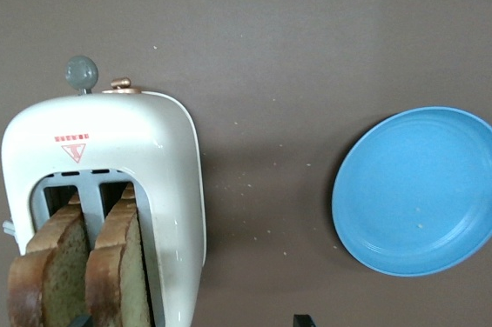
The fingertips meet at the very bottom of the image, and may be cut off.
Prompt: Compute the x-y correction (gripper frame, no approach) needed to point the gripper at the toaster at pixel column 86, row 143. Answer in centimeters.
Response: left: 7.9 centimeters / up: 9.1 centimeters

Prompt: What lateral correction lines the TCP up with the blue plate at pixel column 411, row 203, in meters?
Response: right: 0.241 meters

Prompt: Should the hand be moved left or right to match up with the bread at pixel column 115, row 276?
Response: left

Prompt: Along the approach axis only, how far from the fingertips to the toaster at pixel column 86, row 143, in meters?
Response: 0.074 meters

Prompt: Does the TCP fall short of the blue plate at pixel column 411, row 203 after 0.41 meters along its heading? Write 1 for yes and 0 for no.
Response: 0

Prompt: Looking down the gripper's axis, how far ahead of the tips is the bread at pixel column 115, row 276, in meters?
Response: 0.029 meters

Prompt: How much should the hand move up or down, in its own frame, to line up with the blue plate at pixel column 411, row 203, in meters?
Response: up: 0.031 meters

